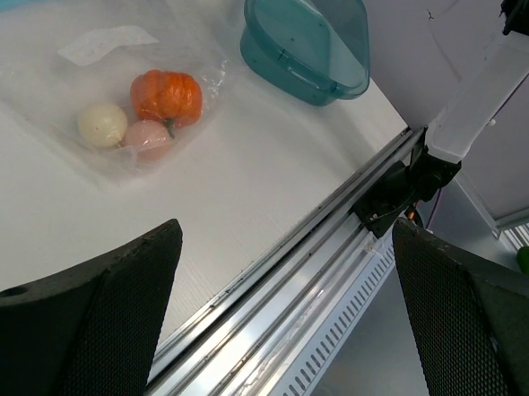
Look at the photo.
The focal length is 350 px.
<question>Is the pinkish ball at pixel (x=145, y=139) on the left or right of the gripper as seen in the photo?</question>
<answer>left</answer>
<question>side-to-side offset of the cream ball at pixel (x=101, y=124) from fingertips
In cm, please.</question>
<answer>20.2 left</answer>
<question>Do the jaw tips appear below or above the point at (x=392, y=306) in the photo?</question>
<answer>Above.</answer>
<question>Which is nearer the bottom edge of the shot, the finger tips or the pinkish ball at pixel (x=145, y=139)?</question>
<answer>The finger tips.</answer>
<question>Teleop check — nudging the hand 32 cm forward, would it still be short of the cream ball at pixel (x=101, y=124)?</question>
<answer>No.</answer>
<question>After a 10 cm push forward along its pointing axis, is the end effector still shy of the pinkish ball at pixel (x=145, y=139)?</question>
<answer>Yes.</answer>
